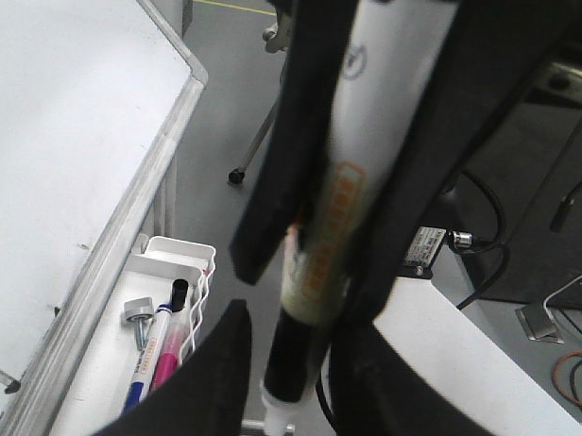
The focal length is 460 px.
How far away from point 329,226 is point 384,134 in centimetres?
2.0

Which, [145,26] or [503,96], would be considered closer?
[503,96]

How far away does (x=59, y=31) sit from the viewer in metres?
0.319

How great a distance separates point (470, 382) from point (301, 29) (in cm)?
41.8

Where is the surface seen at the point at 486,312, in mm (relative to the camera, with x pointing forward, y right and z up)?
(1642, 679, -329)

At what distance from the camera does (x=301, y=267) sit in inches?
3.75

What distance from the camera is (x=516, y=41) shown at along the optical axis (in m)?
0.083

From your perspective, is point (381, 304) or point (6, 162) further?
point (6, 162)

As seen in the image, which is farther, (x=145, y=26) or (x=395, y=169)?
(x=145, y=26)

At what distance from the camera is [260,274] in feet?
0.315

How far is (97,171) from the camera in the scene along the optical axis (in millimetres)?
295

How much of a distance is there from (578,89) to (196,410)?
10.9 cm

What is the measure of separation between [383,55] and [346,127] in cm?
1.4

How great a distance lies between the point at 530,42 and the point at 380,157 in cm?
3.5

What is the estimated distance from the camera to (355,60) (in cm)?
7.9

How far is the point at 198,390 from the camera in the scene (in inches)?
2.96

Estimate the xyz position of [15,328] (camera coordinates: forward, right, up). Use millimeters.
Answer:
(208, -120, -48)

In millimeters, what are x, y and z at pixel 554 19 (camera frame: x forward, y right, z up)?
(86, 49, 37)

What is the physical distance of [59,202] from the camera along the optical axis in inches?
10.19

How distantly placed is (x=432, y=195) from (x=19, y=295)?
0.660 feet

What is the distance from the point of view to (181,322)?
0.439m

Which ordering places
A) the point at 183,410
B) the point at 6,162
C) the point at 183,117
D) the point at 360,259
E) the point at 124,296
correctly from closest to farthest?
the point at 183,410
the point at 360,259
the point at 6,162
the point at 183,117
the point at 124,296

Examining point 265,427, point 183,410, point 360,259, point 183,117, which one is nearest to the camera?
point 183,410
